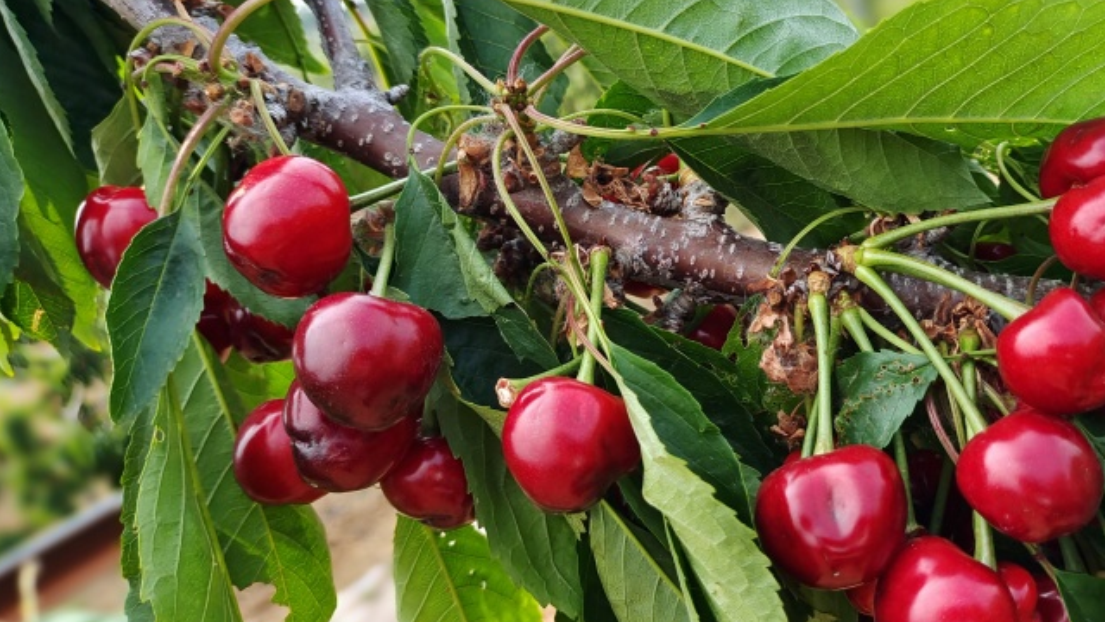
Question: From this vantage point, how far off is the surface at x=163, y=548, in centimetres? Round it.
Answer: 29

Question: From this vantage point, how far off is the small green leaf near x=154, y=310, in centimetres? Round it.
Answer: 28

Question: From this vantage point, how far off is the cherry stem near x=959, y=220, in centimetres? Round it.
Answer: 26

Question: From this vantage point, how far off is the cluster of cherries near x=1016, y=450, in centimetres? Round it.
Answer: 23

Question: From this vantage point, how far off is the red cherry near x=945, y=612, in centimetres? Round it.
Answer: 23

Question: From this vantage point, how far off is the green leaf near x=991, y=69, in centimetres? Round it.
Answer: 25

